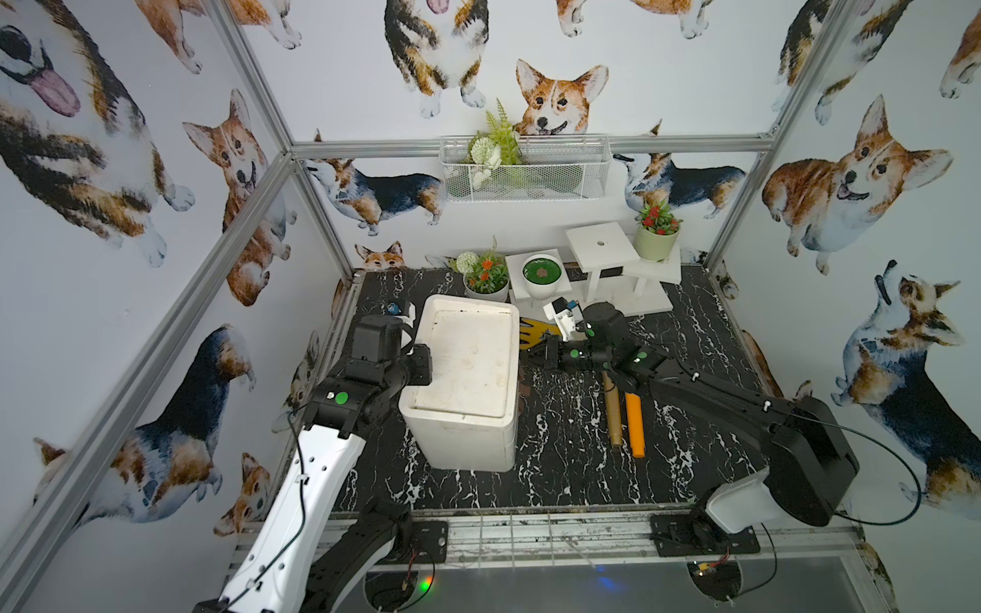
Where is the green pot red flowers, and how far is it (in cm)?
(657, 230), 97.2 cm
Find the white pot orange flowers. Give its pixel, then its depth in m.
(486, 275), 0.977 m
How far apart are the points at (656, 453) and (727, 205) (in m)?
0.733
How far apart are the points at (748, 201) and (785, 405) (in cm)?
78.1
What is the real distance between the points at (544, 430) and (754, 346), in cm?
65.8
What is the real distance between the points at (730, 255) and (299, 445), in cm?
122.5
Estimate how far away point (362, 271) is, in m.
1.265
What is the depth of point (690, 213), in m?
1.115
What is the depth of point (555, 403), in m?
0.947
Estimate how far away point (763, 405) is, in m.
0.480
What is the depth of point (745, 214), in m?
1.090
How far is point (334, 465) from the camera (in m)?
0.431
